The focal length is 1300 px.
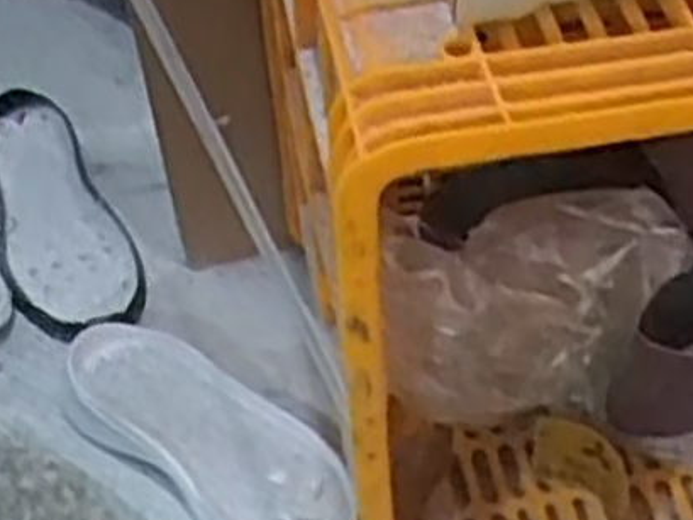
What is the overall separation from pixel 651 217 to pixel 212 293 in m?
0.367

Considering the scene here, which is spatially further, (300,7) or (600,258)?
(600,258)

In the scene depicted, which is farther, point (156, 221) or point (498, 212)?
point (156, 221)

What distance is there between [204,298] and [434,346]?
0.297 meters

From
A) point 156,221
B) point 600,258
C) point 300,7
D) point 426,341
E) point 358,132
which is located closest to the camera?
point 358,132

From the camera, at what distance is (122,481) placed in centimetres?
97.0

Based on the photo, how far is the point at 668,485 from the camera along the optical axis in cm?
92.3

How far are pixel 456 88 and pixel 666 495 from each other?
485 millimetres

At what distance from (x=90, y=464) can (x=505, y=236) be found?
0.355m

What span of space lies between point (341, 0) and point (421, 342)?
1.006ft

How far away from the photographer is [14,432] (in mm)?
1018

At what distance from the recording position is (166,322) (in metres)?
1.078

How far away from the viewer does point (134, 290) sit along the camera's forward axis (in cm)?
108.7

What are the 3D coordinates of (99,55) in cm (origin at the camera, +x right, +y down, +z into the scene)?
(-24.3, -20.2, 130.0)

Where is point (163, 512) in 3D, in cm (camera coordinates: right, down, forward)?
(-13.1, 18.1, 94.6)

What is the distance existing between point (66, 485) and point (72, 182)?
287mm

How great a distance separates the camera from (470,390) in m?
0.862

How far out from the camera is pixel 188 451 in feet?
3.157

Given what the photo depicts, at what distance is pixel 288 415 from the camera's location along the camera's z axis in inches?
38.30

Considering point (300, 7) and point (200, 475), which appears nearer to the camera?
point (300, 7)

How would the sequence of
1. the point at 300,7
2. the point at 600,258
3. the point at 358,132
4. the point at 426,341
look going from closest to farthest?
the point at 358,132 → the point at 300,7 → the point at 426,341 → the point at 600,258

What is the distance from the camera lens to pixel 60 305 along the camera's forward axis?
3.547 ft

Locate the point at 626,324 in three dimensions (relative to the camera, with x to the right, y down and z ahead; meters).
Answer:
(0.194, 0.045, 0.896)
